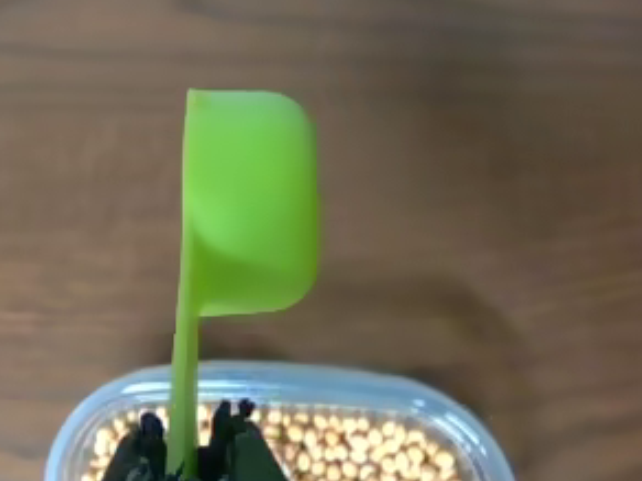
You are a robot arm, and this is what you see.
### Determine whether the green scoop near (247, 203) is positioned at a distance of less than 10 in from the camera.
Yes.

### Taking 7.2 in as the threshold, is the spot at pixel (137, 152) beyond it from the camera?
Yes.

### What's the distance from my viewpoint to the spot at pixel (577, 451)?
13 in.

### Camera-to-tub near (69, 477) range?
10 in.

